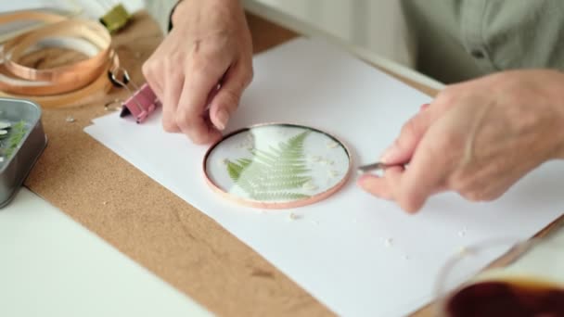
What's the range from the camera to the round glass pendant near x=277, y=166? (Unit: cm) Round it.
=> 81 cm
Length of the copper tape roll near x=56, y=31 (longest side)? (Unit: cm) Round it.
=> 9 cm
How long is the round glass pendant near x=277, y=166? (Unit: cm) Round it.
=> 11 cm
